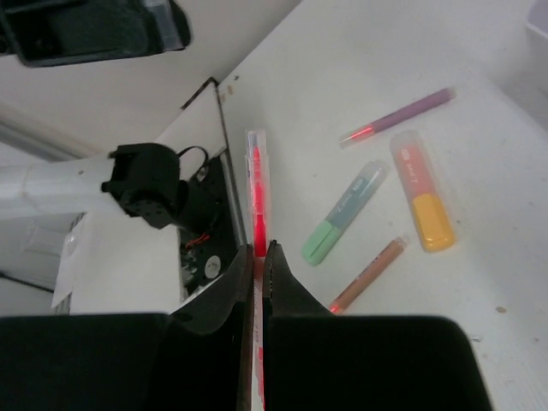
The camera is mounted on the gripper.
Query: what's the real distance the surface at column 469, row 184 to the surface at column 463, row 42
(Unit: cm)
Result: 15.1
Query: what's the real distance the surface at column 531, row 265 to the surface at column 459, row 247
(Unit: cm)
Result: 4.6
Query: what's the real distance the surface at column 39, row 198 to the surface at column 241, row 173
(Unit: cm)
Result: 24.6
